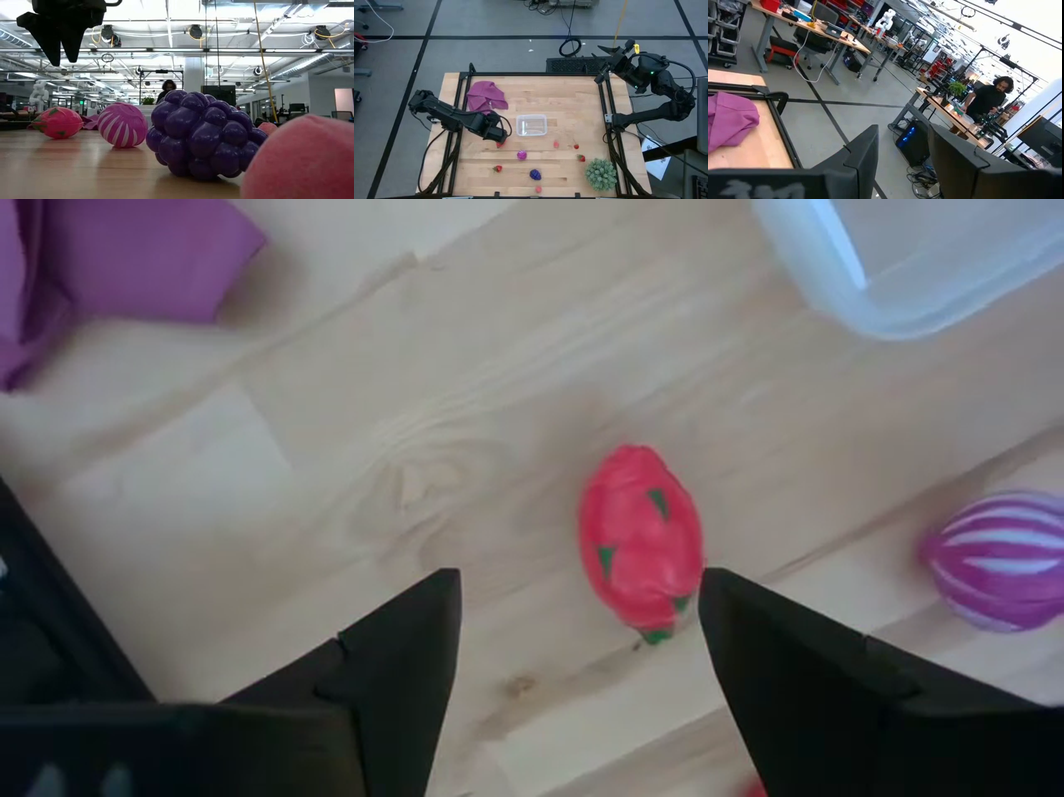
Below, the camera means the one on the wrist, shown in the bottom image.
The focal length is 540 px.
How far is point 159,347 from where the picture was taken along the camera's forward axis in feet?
0.749

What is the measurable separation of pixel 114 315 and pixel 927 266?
0.332m

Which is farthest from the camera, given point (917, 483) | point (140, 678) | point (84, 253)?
point (140, 678)

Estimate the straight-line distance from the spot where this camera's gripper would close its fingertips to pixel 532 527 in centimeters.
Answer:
12.7

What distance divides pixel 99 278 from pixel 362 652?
8.80 inches

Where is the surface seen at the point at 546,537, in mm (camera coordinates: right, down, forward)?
(4, 15, 236)

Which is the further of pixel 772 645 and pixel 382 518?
pixel 382 518

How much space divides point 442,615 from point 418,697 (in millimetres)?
14

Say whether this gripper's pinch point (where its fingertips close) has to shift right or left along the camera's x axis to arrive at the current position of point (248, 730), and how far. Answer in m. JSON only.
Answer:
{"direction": "left", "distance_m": 0.032}

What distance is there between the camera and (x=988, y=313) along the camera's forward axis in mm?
216

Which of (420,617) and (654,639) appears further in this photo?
(654,639)

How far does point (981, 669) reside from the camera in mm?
239

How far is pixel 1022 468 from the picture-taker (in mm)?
225

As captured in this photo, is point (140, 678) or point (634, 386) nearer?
point (634, 386)

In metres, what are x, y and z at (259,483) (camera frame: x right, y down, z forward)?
(-0.122, -0.009, 0.236)

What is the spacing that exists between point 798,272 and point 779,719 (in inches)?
7.80

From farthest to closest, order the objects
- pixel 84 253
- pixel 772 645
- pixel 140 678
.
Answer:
pixel 140 678 → pixel 84 253 → pixel 772 645

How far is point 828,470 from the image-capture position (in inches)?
8.97

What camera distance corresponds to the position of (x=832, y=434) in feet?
0.740

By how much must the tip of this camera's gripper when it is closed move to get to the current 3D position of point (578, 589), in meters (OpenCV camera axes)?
(0.008, 0.019, 0.130)

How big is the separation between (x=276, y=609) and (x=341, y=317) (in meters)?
0.134

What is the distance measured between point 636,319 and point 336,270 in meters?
0.126

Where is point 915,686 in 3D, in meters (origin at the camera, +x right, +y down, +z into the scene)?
(0.043, 0.021, 0.061)

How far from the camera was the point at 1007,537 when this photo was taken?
0.191 meters

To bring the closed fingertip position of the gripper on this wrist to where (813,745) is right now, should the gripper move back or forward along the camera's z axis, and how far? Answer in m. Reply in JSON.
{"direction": "back", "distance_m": 0.038}

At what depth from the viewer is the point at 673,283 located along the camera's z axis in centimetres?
21.9

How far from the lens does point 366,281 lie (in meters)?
0.222
